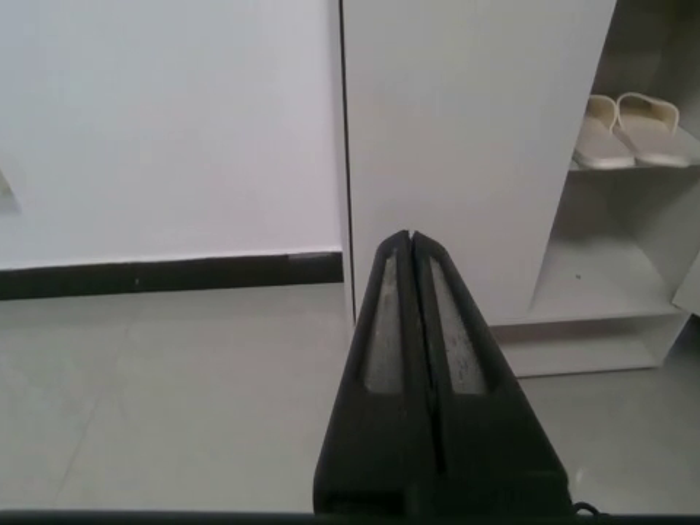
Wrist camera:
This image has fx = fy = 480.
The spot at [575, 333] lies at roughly 710 mm from the camera.
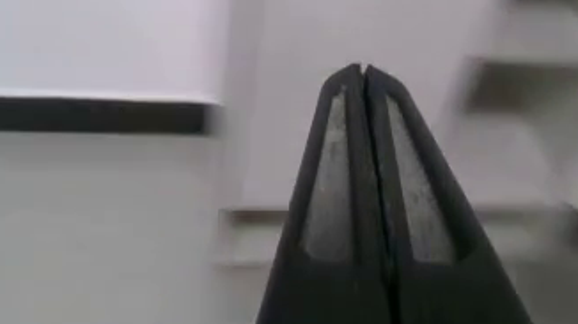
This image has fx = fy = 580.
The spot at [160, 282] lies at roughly 757 mm from the camera.
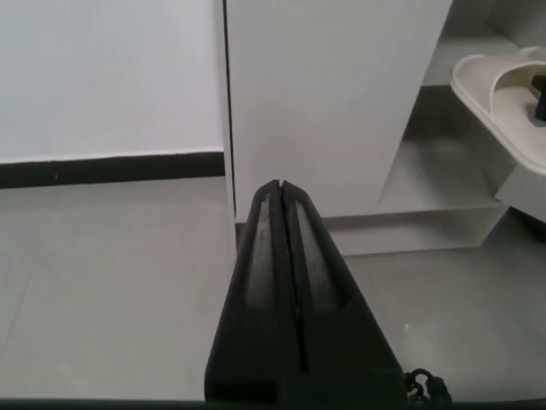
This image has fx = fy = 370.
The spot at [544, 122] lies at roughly 367 mm from the camera.
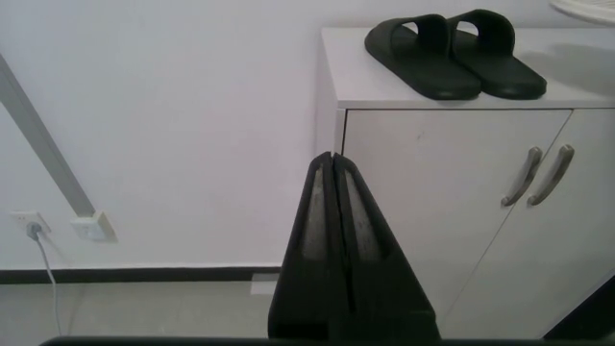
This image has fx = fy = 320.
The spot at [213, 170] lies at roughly 657 mm from the camera.
